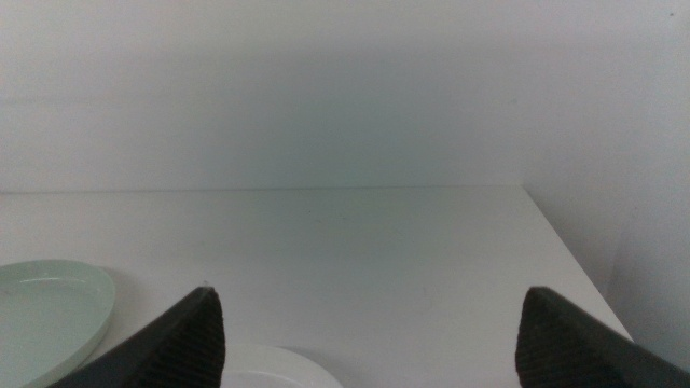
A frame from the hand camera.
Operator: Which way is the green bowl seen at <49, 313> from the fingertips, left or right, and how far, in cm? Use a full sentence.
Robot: The left/right gap between the gripper fingers and the green bowl seen at <49, 313> measures 26.3 centimetres left.
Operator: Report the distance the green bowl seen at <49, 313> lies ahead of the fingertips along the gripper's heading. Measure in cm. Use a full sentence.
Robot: The forward offset of the green bowl seen at <49, 313> from the gripper's fingertips along the approach axis is 25.8 centimetres.
